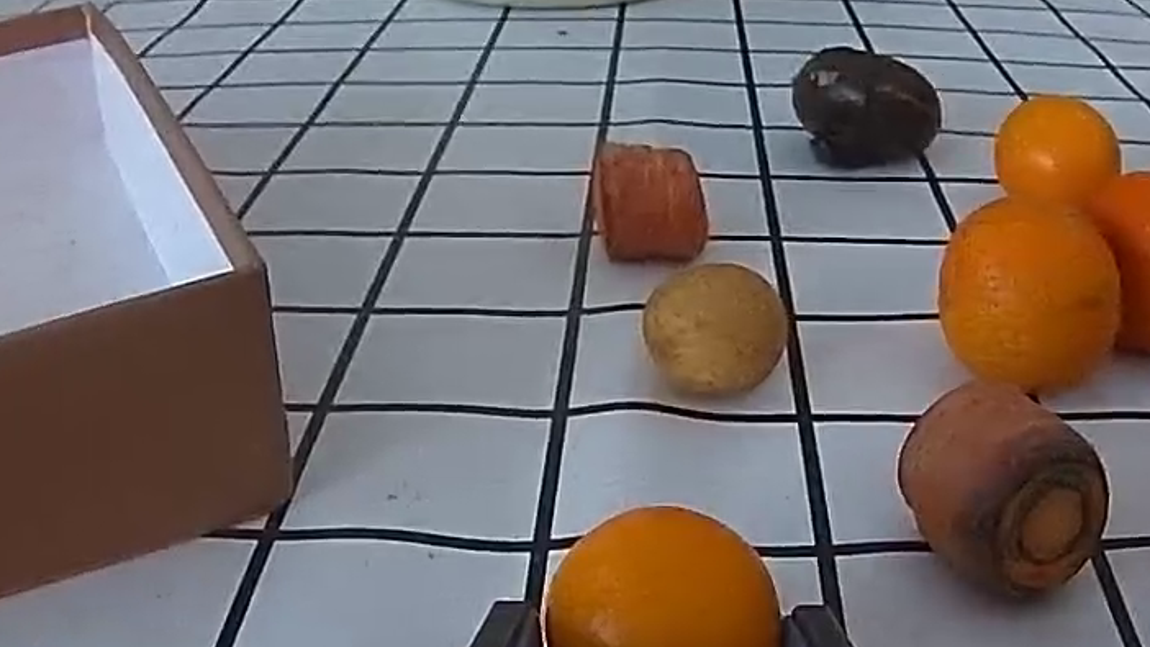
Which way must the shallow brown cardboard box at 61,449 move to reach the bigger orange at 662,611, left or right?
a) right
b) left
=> a
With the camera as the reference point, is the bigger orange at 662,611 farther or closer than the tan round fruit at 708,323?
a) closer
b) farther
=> a
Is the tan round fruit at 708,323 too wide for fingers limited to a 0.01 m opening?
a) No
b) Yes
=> b
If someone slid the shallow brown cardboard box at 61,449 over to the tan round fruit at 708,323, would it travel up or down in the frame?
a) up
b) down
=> a
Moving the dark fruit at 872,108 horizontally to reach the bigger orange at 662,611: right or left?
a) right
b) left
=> b
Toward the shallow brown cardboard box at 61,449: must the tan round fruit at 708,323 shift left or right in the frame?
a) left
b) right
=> a
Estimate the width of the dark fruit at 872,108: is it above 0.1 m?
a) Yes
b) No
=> b
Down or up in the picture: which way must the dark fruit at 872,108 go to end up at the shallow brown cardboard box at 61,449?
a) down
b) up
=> a
